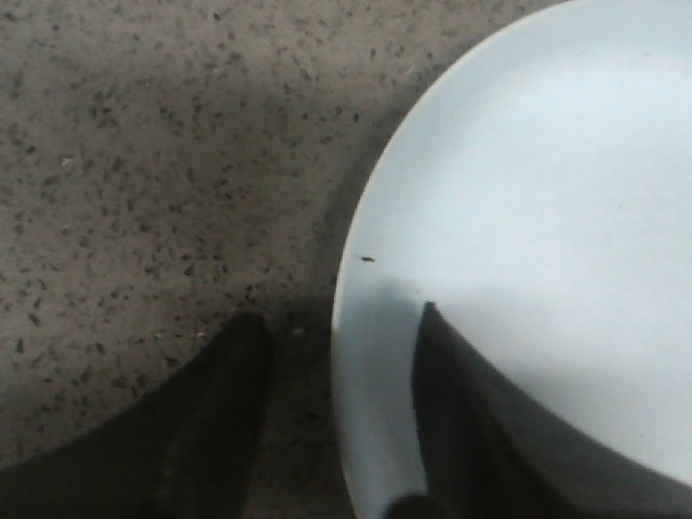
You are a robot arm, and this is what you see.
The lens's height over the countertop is 13.8 cm.
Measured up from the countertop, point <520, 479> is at 6.8 cm.
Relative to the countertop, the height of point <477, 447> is 5.3 cm.
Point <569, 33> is 1.8 cm above the countertop.
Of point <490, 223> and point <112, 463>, point <112, 463> is higher.
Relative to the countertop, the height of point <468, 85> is 1.6 cm.
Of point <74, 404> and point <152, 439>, point <152, 439> is higher.
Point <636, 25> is 1.7 cm above the countertop.
